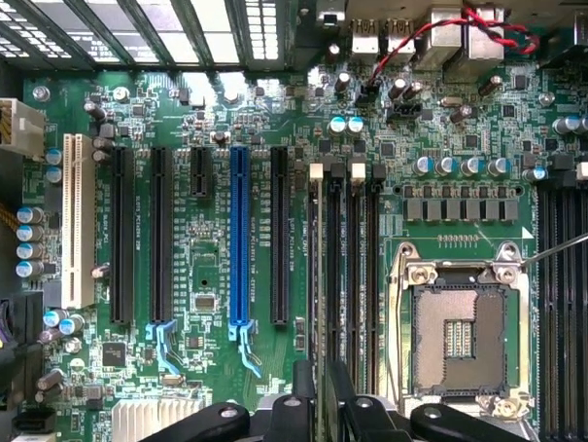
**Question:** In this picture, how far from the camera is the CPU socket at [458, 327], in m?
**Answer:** 0.202 m

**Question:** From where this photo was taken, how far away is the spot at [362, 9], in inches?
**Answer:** 7.2 in

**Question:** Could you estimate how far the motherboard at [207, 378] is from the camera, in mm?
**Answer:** 199 mm

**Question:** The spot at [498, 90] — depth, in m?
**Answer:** 0.210 m

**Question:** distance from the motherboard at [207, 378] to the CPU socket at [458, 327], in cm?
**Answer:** 13.6 cm

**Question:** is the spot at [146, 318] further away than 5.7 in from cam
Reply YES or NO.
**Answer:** YES

